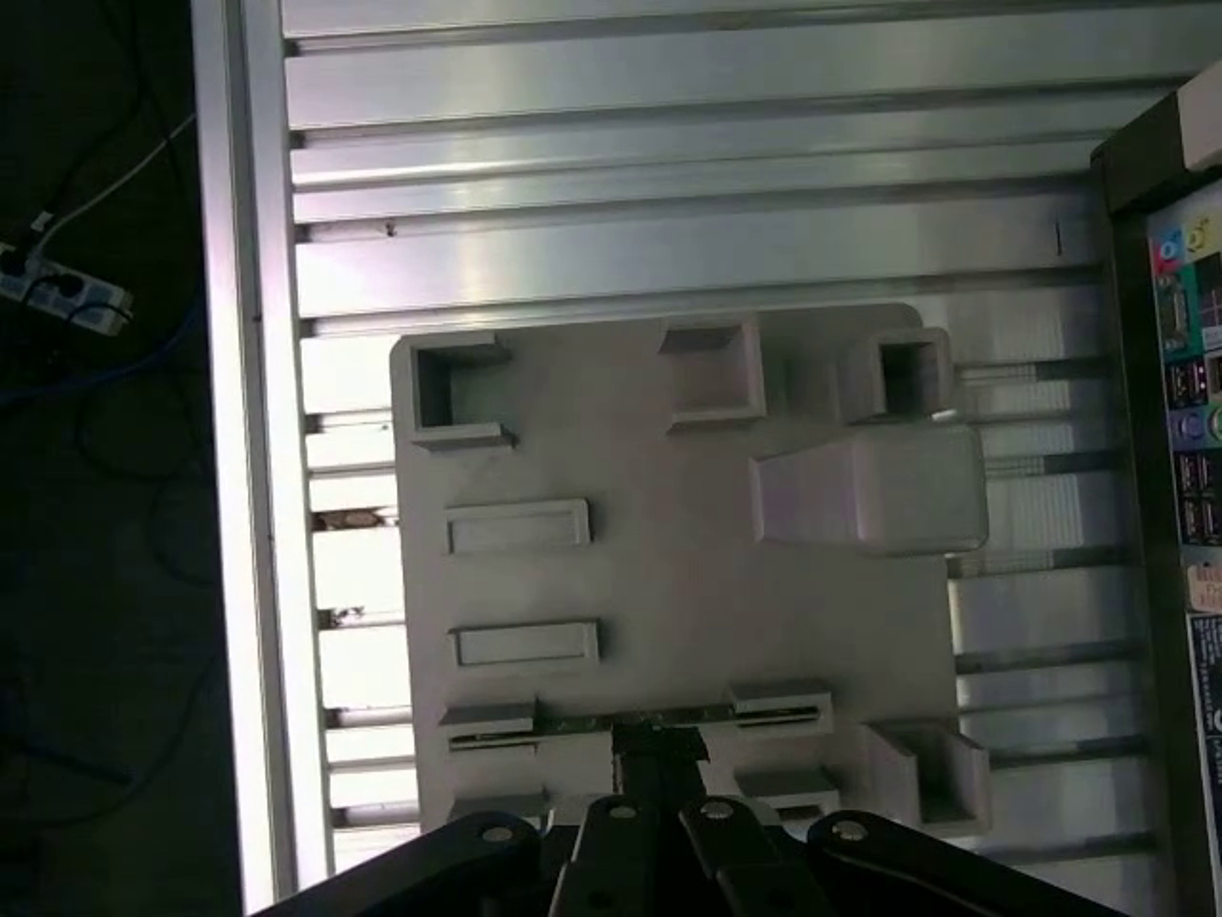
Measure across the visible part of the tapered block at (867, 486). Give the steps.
Actual span ≈ 2.7 cm
Edges: (866, 428), (870, 550)
Span in the image = sqrt((870 - 866)^2 + (550 - 428)^2) = 122 px
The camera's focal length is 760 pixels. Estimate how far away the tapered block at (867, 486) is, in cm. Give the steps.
Distance from the camera = focal length * actual span / span in the image = 760 * 2.7 / 122 = 16.8 cm
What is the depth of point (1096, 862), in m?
0.308
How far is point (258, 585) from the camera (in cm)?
30.6
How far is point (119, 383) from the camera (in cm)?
111.9
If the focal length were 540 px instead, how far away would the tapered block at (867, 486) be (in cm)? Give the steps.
Distance from the camera = focal length * actual span / span in the image = 540 * 2.7 / 122 = 12.0 cm
